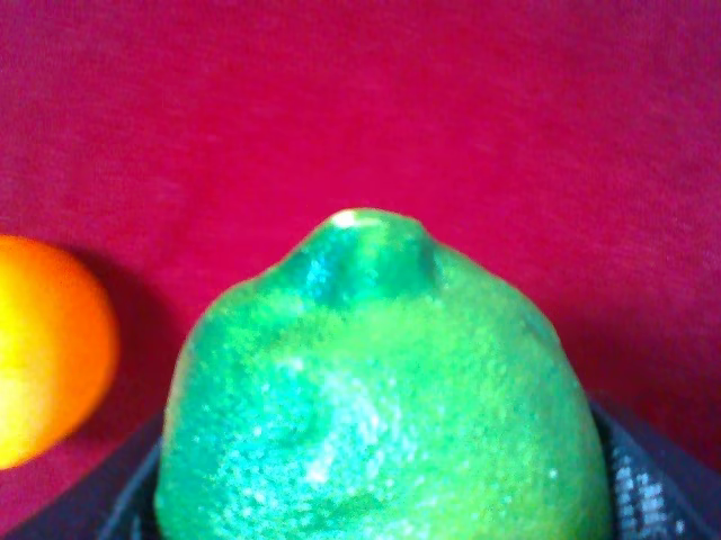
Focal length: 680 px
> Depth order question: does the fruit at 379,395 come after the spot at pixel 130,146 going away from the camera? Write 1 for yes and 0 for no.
0
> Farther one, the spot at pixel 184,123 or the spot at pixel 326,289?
The spot at pixel 184,123
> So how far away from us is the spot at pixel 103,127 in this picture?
24.8 cm
